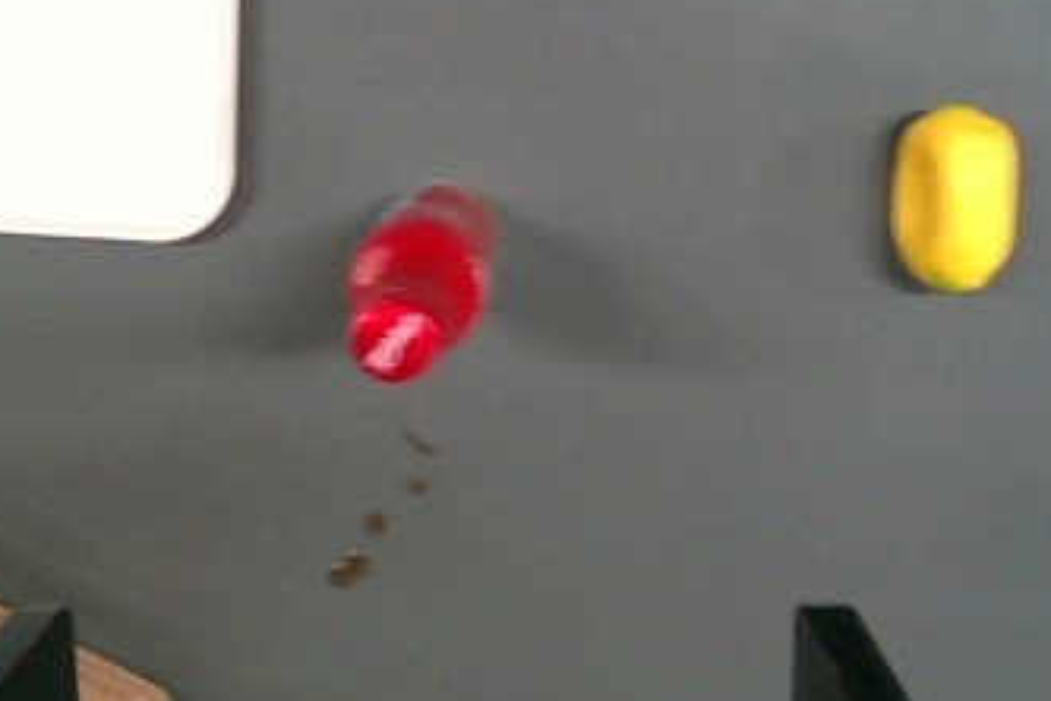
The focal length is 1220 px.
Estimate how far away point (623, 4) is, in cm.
54.7
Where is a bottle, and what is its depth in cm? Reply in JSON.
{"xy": [415, 288], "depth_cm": 40.4}
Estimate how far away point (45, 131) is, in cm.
55.6
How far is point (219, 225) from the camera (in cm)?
56.4
